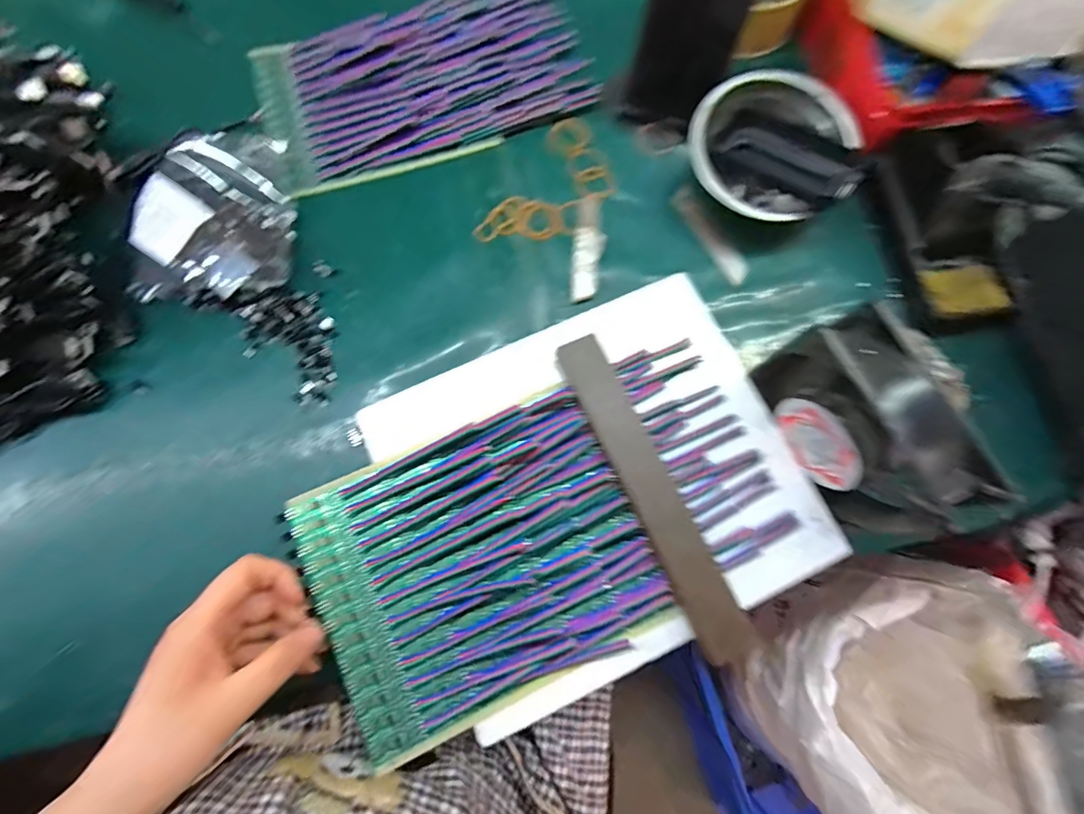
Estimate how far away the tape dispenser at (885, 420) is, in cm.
27.4
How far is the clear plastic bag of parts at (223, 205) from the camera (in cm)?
36.5
